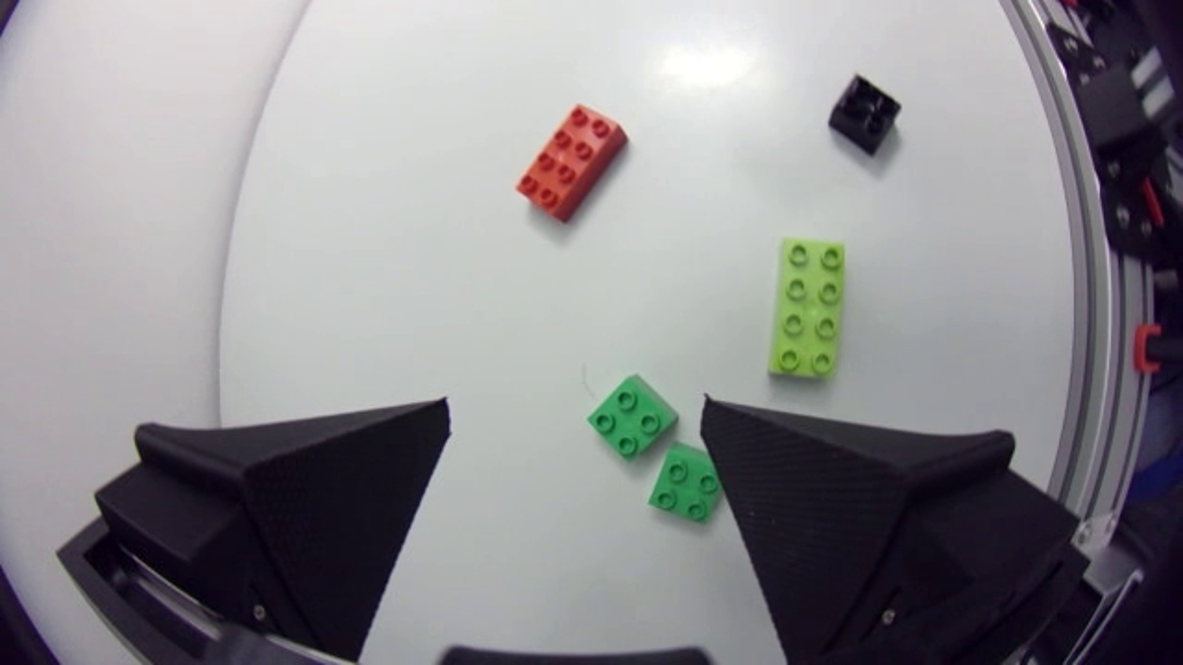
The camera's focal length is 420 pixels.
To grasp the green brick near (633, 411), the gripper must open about 0.035 meters.
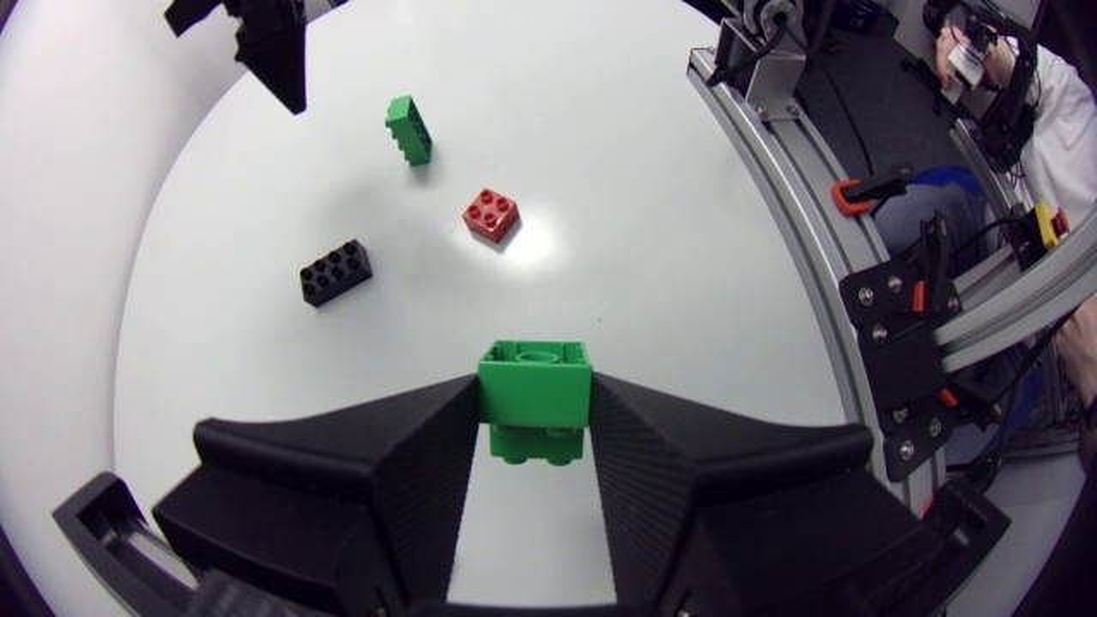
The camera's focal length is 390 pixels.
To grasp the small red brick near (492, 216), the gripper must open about 0.039 meters.
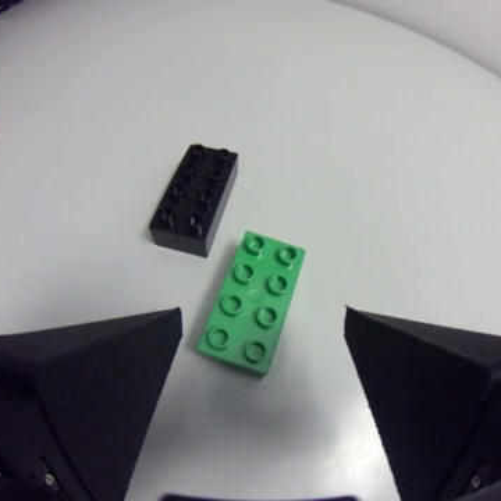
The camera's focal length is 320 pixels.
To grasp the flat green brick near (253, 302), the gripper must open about 0.031 meters.
